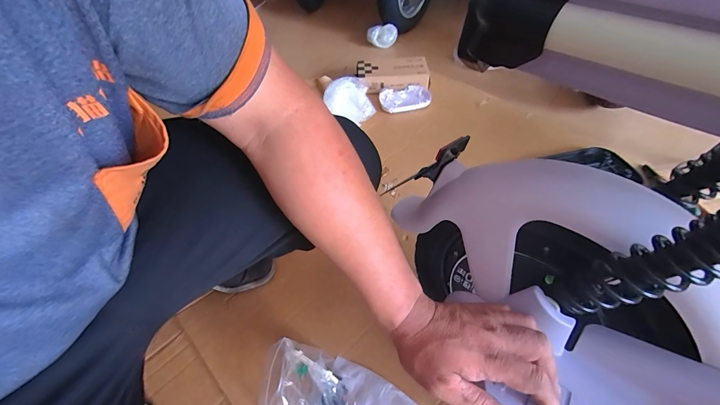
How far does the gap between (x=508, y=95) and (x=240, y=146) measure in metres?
1.203

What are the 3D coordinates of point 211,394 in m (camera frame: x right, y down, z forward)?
(-0.260, 0.335, 0.556)

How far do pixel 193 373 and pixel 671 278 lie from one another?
2.235 feet

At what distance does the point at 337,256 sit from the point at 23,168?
22.8 centimetres

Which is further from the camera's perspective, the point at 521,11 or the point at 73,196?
the point at 521,11

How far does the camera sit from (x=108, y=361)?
0.284 m

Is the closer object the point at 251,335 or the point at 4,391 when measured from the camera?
the point at 4,391

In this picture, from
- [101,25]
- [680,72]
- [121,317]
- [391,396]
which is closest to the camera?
[101,25]

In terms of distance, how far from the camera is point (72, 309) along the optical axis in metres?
0.229

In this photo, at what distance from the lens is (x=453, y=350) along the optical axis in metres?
0.292

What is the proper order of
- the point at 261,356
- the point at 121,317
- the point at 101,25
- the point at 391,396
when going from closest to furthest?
the point at 101,25
the point at 121,317
the point at 391,396
the point at 261,356

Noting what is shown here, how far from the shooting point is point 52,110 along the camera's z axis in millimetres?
185

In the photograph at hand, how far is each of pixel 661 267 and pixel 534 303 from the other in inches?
4.45

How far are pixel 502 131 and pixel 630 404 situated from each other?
0.820 m

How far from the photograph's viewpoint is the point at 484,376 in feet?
0.957

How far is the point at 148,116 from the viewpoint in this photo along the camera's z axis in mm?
257

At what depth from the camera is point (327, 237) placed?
31.2cm

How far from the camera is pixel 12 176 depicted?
177 mm

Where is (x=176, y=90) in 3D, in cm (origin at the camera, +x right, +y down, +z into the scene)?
(-14.0, -8.5, 24.3)

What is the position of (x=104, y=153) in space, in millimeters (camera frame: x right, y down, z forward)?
(-192, -37, 239)

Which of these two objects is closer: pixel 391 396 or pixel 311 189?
pixel 311 189

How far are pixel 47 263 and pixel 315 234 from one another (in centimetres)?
19.5

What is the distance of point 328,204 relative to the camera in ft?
0.991
